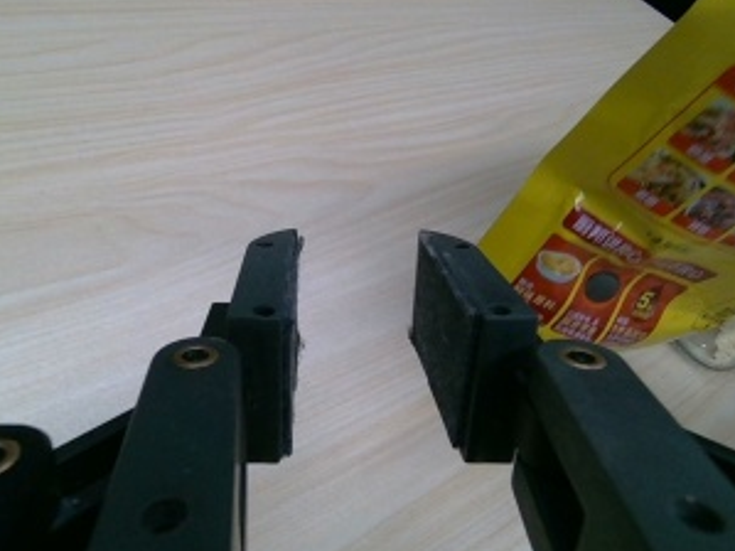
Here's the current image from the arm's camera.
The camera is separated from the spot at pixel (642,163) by 172 mm.
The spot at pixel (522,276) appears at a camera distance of 198 mm.
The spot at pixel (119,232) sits 203 mm from the camera.
